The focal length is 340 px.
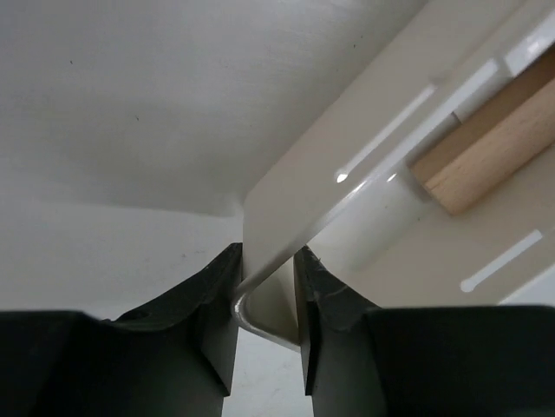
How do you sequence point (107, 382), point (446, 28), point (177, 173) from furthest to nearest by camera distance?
1. point (177, 173)
2. point (446, 28)
3. point (107, 382)

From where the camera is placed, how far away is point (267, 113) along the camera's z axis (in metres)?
0.135

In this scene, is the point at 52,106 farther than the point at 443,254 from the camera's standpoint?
No

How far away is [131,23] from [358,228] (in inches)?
5.20

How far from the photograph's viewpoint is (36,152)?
0.422 ft

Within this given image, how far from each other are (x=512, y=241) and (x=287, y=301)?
96 mm

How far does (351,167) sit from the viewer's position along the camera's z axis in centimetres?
10.2

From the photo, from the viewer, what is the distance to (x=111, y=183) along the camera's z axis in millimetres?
141

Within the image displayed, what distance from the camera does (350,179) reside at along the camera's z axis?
3.92 inches

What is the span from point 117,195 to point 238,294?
0.072m

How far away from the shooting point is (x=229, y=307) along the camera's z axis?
108mm

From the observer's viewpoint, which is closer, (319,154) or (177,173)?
(319,154)

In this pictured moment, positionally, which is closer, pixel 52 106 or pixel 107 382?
pixel 107 382

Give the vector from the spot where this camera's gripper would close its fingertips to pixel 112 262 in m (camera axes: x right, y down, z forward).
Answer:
(-0.076, 0.008, 0.016)

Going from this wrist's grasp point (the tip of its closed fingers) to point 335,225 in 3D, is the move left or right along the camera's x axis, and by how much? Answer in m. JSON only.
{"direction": "right", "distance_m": 0.034}

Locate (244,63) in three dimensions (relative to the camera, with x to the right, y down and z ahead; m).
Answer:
(-0.013, -0.054, 0.123)

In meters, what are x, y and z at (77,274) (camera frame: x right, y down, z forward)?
(-0.100, 0.030, 0.166)

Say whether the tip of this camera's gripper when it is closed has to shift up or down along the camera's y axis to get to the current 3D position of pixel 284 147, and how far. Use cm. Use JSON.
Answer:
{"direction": "up", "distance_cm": 4.4}

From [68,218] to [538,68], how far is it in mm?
199

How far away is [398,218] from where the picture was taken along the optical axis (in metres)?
0.178

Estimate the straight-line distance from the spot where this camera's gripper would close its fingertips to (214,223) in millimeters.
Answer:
31

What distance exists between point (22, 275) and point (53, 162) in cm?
6.7

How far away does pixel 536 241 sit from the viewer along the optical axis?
0.130 metres

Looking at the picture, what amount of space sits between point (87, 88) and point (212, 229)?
0.078 meters

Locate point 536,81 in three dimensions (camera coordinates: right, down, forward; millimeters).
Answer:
(96, -49, 126)

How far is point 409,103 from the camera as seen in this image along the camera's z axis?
0.306 ft

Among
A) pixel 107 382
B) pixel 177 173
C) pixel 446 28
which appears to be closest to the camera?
pixel 107 382
